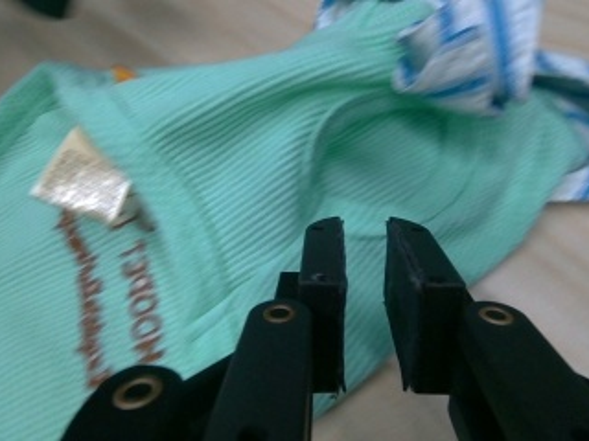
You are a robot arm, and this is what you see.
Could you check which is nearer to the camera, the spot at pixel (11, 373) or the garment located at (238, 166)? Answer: the garment located at (238, 166)
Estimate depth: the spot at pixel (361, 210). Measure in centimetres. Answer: 12.9 cm
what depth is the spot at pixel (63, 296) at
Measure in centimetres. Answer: 13.8 cm
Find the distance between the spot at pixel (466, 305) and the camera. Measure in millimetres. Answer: 69 mm
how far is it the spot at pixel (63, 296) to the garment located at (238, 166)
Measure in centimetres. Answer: 7.6 cm
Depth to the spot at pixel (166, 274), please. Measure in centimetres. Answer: 12.3 cm
